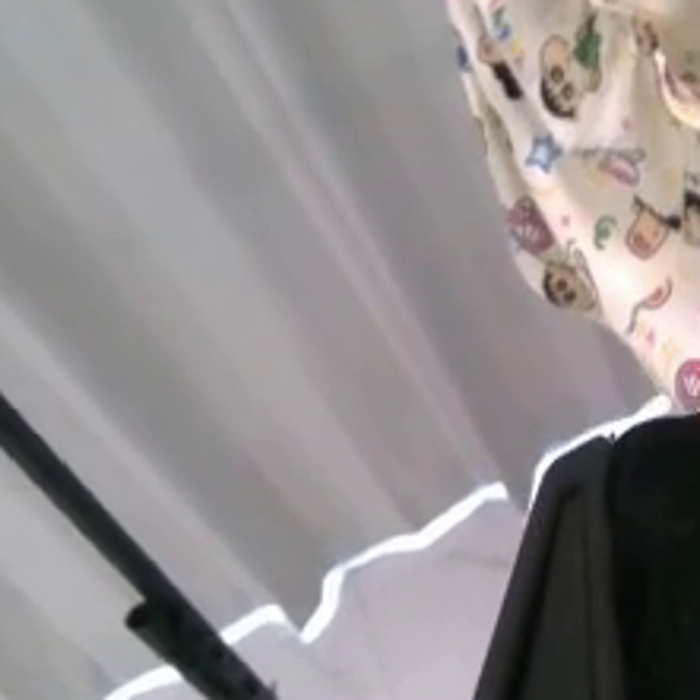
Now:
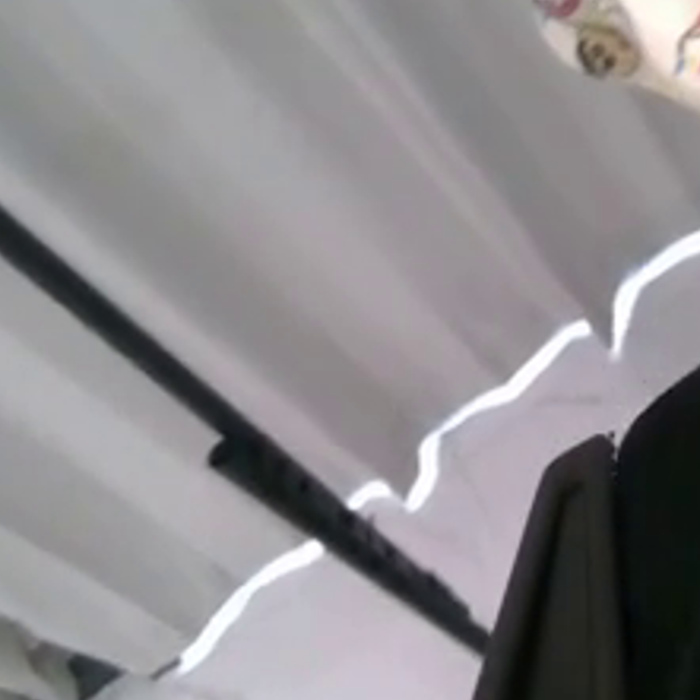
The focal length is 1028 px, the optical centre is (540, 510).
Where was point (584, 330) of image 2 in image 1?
[500, 493]
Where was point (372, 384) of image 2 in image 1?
[286, 512]
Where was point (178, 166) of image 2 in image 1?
[137, 282]
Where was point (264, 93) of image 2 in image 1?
[235, 230]
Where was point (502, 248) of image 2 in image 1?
[435, 404]
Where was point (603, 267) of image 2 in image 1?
[527, 437]
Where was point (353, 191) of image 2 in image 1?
[302, 331]
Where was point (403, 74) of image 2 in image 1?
[371, 235]
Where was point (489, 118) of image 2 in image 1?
[444, 287]
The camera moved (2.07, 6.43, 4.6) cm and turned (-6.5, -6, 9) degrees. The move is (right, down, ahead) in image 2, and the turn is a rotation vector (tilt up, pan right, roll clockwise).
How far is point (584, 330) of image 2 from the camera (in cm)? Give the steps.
Match in image 1: (500, 493)
Lens distortion: small
Corrected for the turn = (500, 493) rotated by (6.5, 6, -9) degrees = (596, 374)
Disparity in y = 374 - 330 = 44 px
Pixels from centre = 374 - 510 = -136 px
Depth = (focal length * move down - pixels from centre * move ahead) / disparity = (1028 * 6.43 - (-136) * 4.6) / 44 = (6610.04 - (-625.6)) / 44 = 7235.64 / 44 = 164.4 cm
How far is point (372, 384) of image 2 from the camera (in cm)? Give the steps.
Match in image 1: (286, 512)
Lens distortion: small
Corrected for the turn = (286, 512) rotated by (6.5, 6, -9) degrees = (391, 427)
Disparity in y = 427 - 384 = 43 px
Pixels from centre = 427 - 510 = -83 px
Depth = (focal length * move down - pixels from centre * move ahead) / disparity = (1028 * 6.43 - (-83) * 4.6) / 43 = (6610.04 - (-381.8)) / 43 = 6991.84 / 43 = 162.6 cm
